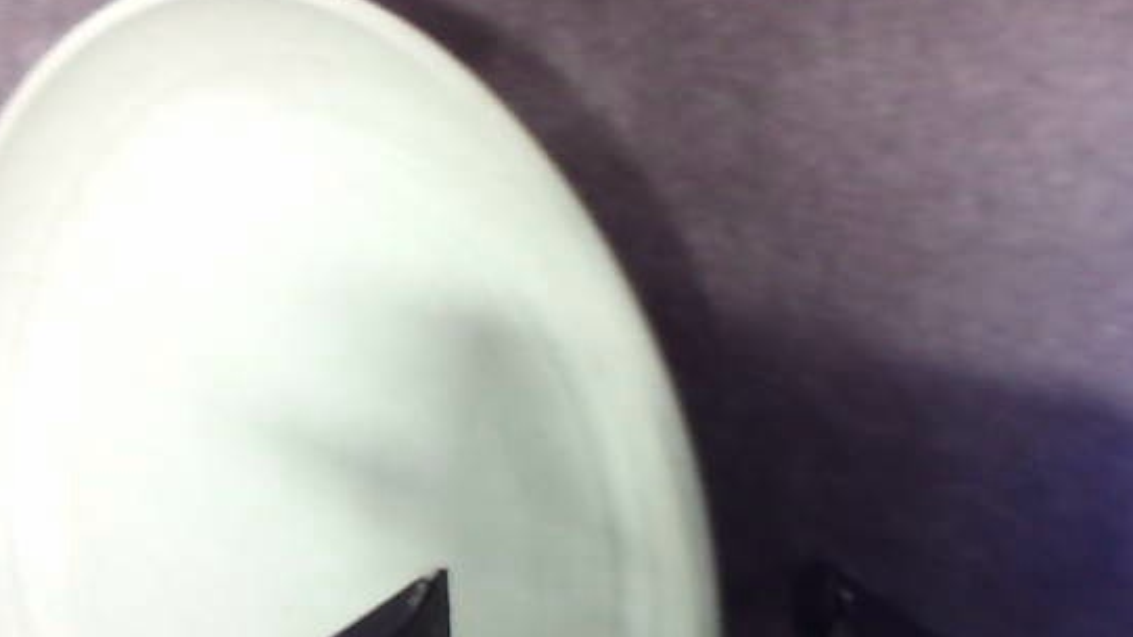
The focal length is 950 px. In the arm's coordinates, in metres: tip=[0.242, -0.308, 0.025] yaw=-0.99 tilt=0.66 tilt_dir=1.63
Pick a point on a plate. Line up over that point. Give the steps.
Plate: pixel (302, 347)
Where the gripper would land: (650, 590)
Gap right in the image: about -0.076 m
Gap up in the image: about 0.036 m
Image right, in the arm's axes = (cos(yaw), sin(yaw)) = (cos(-0.99), sin(-0.99)) = (0.549, -0.836)
Image up, in the arm's axes = (-sin(yaw), cos(yaw)) = (0.836, 0.549)
Move = gap right * image right + gap up * image up = -0.076 * (0.549, -0.836) + 0.036 * (0.836, 0.549) = (-0.012, 0.083) m
New position = tip + move = (0.242, -0.308) + (-0.012, 0.083) = (0.230, -0.225) m
Distance to move = sqrt((-0.012)^2 + 0.083^2) = 0.084 m
Lined up before moving (within 0.02 m)? 0.084 >= 0.02, so no
